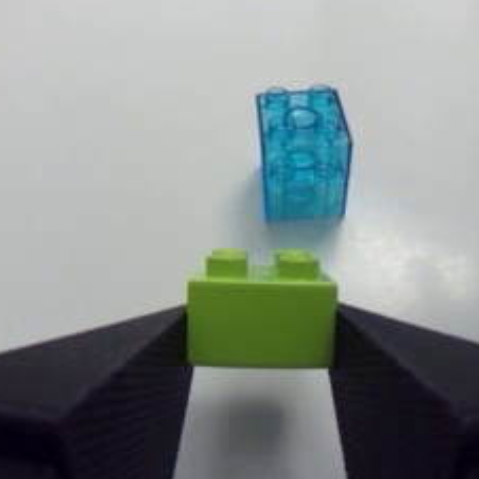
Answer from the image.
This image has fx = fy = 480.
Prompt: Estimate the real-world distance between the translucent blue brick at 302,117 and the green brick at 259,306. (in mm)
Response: roughly 84 mm

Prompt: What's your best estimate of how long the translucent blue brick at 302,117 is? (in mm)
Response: roughly 47 mm

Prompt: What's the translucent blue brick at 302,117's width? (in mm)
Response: roughly 31 mm

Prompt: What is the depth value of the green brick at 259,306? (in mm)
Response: roughly 102 mm

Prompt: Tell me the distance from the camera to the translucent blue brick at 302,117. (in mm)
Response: roughly 168 mm

